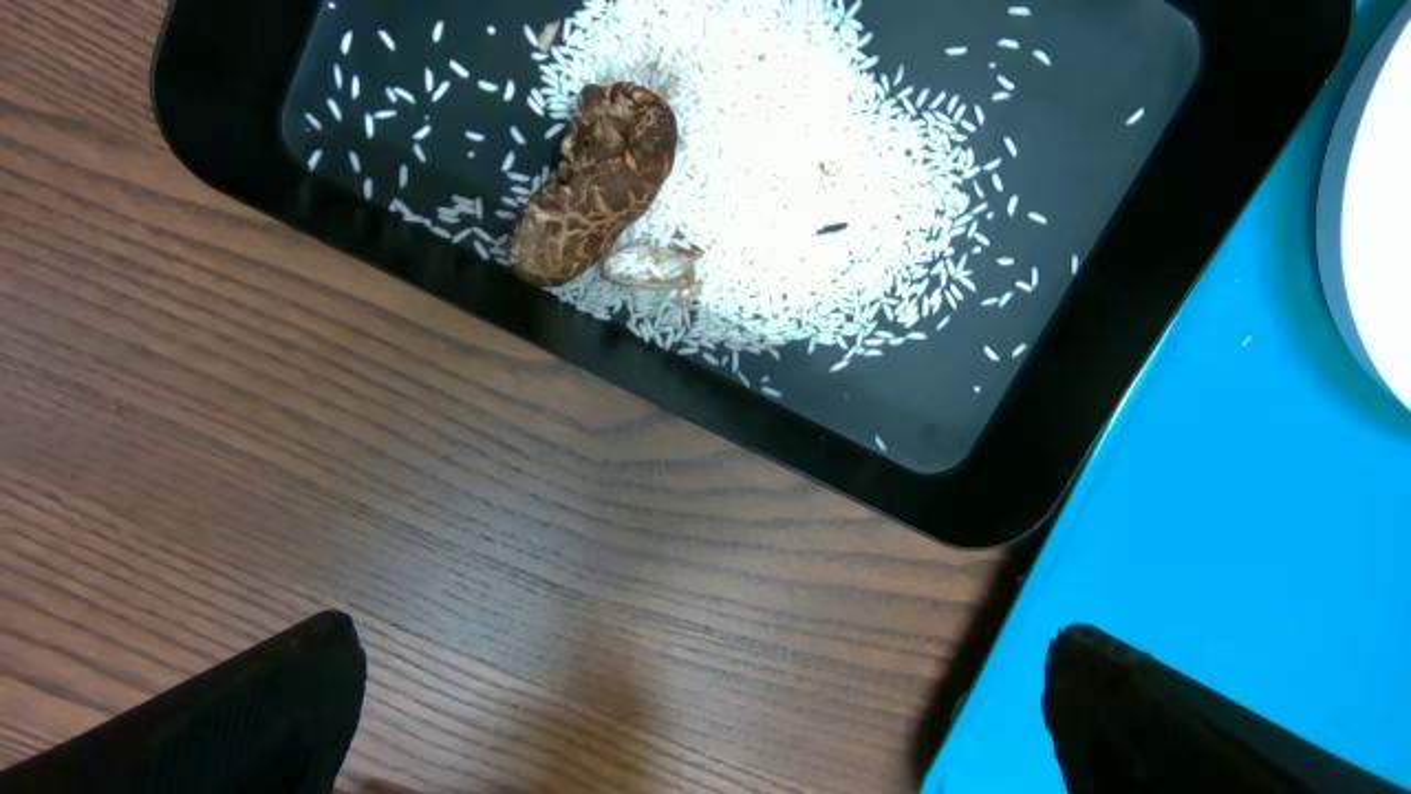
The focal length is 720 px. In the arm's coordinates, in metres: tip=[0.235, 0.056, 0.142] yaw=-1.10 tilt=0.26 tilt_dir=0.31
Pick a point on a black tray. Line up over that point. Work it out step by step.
Black tray: pixel (728, 431)
Where the gripper would land: (688, 427)
Offset right in the image ≈ 0.013 m
Offset up in the image ≈ -0.002 m
Image right, in the arm's axes = (cos(yaw), sin(yaw)) = (cos(-1.10), sin(-1.10)) = (0.454, -0.891)
Image up, in the arm's axes = (-sin(yaw), cos(yaw)) = (0.891, 0.454)
Move = offset right · image right + offset up · image up = 0.013 · (0.454, -0.891) + (-0.002) · (0.891, 0.454) = (0.004, -0.012) m
New position = tip + move = (0.235, 0.056) + (0.004, -0.012) = (0.239, 0.044) m
Length of the move = √(0.004² + (-0.012)²) = 0.013 m
Lined up before the move (within 0.02 m)? 0.013 < 0.02, so yes
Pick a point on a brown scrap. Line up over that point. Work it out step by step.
Brown scrap: pixel (598, 177)
Where the gripper would land: (688, 427)
Offset right in the image ≈ -0.025 m
Offset up in the image ≈ 0.073 m
Image right, in the arm's axes = (cos(yaw), sin(yaw)) = (cos(-1.10), sin(-1.10)) = (0.454, -0.891)
Image up, in the arm's axes = (-sin(yaw), cos(yaw)) = (0.891, 0.454)
Move = offset right · image right + offset up · image up = -0.025 · (0.454, -0.891) + 0.073 · (0.891, 0.454) = (0.054, 0.055) m
New position = tip + move = (0.235, 0.056) + (0.054, 0.055) = (0.289, 0.111) m
Length of the move = √(0.054² + 0.055²) = 0.077 m
Lined up before the move (within 0.02 m)? 0.077 ≥ 0.02, so no
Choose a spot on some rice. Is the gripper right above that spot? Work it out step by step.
Rice: pixel (816, 177)
Where the gripper would land: (688, 427)
Offset right in the image ≈ 0.041 m
Offset up in the image ≈ 0.076 m
Image right, in the arm's axes = (cos(yaw), sin(yaw)) = (cos(-1.10), sin(-1.10)) = (0.454, -0.891)
Image up, in the arm's axes = (-sin(yaw), cos(yaw)) = (0.891, 0.454)
Move = offset right · image right + offset up · image up = 0.041 · (0.454, -0.891) + 0.076 · (0.891, 0.454) = (0.086, -0.002) m
New position = tip + move = (0.235, 0.056) + (0.086, -0.002) = (0.321, 0.054) m
Length of the move = √(0.086² + (-0.002)²) = 0.086 m
Lined up (within 0.02 m)? 0.086 ≥ 0.02, so no
